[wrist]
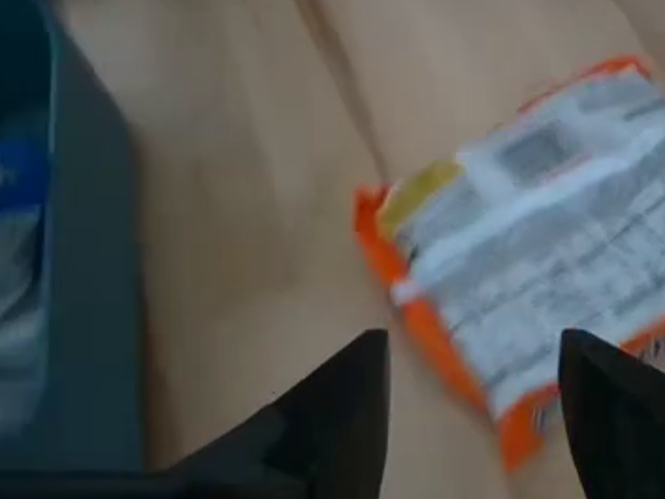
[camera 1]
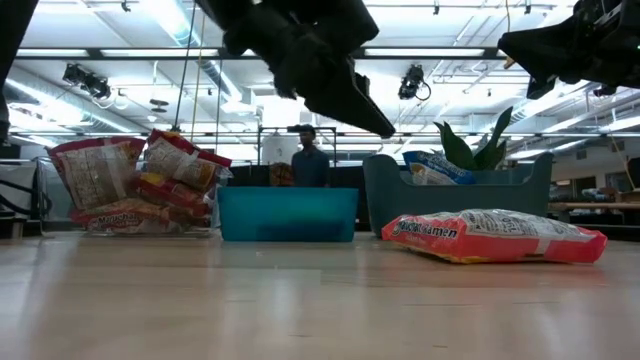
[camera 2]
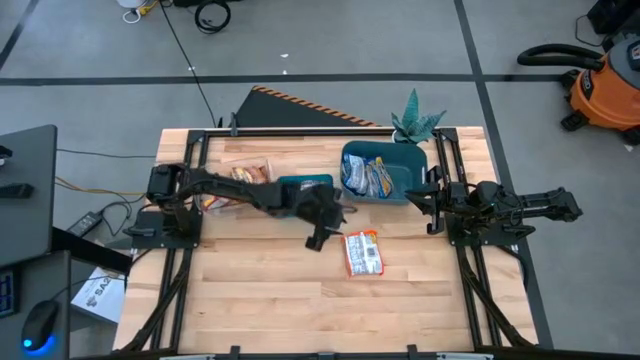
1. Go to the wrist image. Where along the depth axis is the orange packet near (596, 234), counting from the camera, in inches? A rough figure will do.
8
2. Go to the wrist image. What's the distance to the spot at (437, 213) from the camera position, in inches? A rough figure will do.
9
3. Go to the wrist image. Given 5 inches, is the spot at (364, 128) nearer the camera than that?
No
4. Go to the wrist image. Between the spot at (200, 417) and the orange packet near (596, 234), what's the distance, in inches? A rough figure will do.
6
